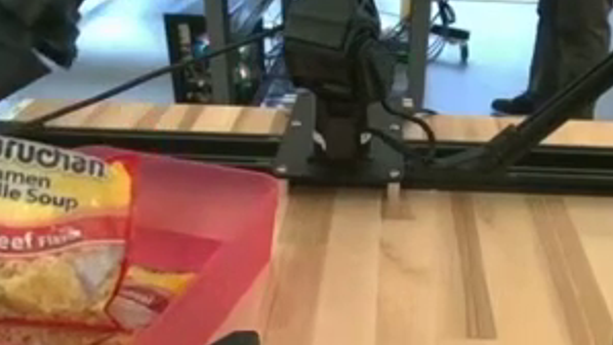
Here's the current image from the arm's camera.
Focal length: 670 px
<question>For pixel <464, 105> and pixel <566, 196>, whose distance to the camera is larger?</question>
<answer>Pixel <464, 105>.</answer>
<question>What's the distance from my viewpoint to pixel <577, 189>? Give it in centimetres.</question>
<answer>Roughly 62.9 cm.</answer>
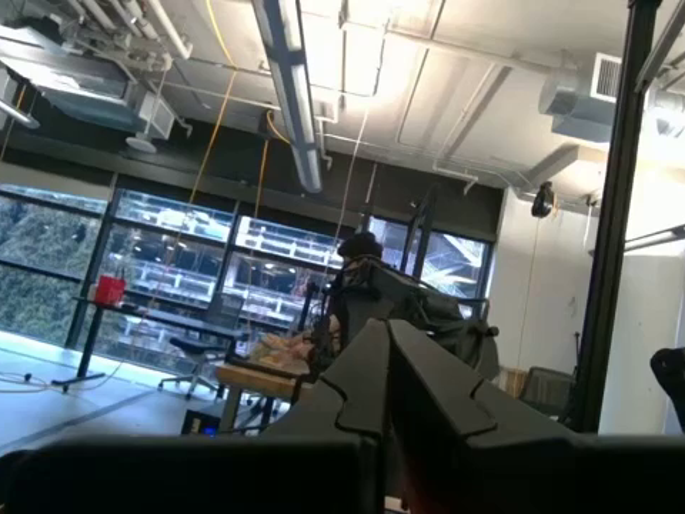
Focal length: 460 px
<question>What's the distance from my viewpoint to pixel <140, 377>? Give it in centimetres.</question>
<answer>Roughly 448.9 cm.</answer>
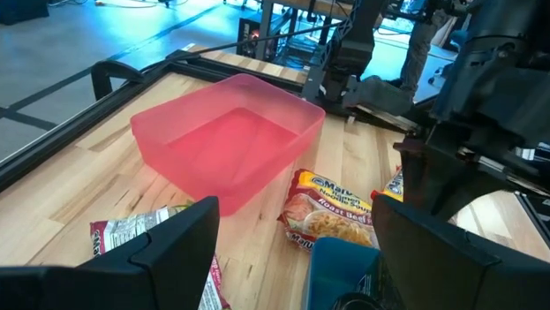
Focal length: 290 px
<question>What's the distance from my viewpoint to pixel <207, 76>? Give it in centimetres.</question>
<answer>Roughly 63.9 cm.</answer>
